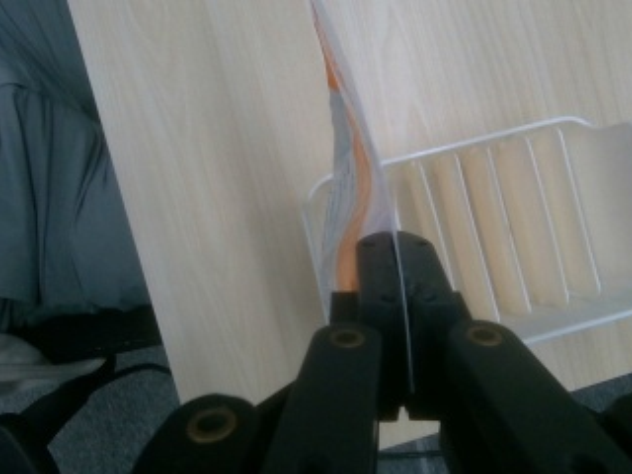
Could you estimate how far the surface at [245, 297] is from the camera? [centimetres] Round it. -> approx. 36 centimetres
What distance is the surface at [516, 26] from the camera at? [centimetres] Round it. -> approx. 35 centimetres
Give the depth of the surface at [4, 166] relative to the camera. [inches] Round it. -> approx. 16 inches
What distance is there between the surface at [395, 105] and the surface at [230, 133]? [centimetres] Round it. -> approx. 14 centimetres
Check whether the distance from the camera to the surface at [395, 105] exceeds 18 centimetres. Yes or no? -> yes
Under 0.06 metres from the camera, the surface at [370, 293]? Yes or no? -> no
